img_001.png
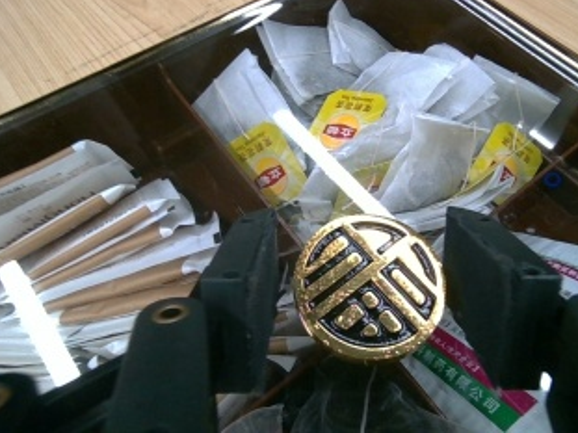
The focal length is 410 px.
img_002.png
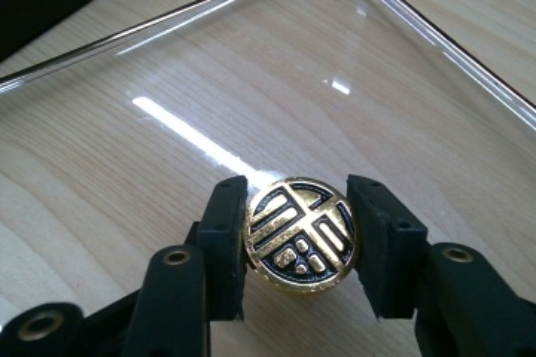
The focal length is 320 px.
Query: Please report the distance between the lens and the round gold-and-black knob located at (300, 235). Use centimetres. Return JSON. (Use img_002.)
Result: {"estimate_cm": 7.7}
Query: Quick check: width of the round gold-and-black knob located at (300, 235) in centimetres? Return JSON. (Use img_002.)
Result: {"estimate_cm": 2.7}
